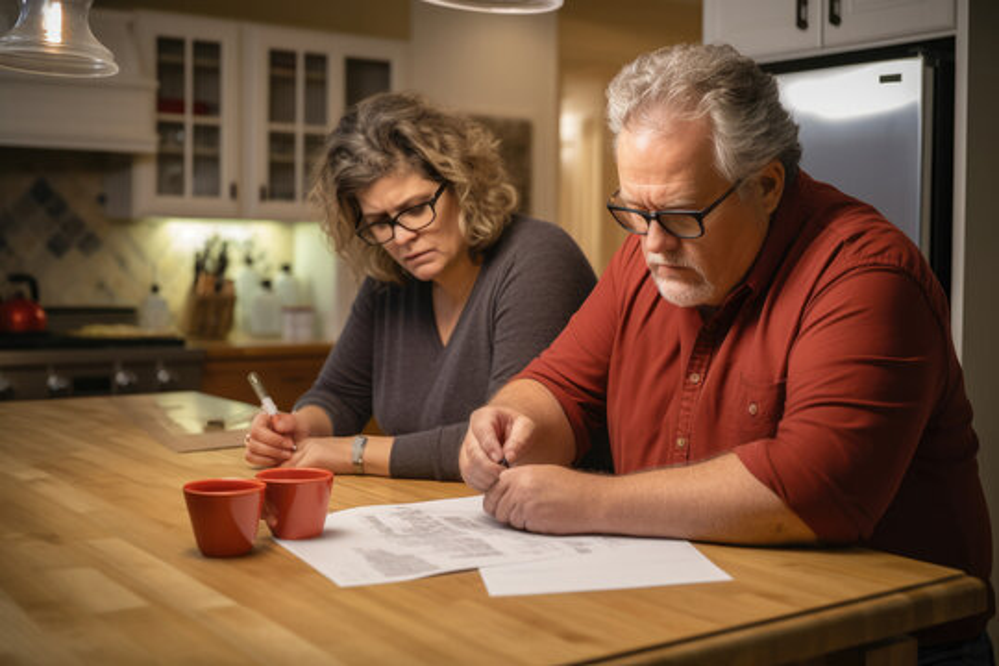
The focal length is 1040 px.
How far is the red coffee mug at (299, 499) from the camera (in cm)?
119.3
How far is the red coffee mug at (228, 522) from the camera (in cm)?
112.6
